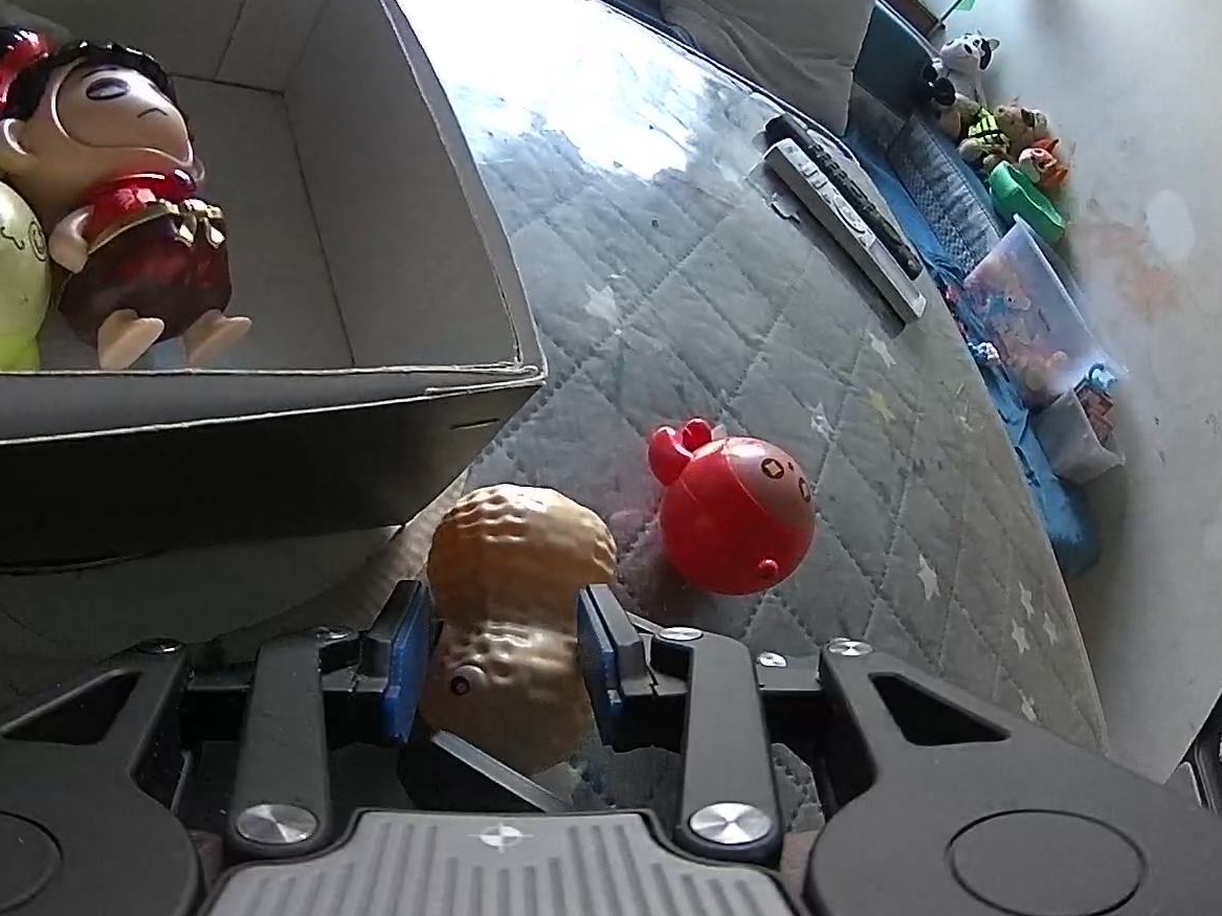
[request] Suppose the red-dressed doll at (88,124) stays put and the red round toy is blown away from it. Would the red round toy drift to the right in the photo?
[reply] yes
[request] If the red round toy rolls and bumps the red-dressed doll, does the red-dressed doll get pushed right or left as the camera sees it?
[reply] left
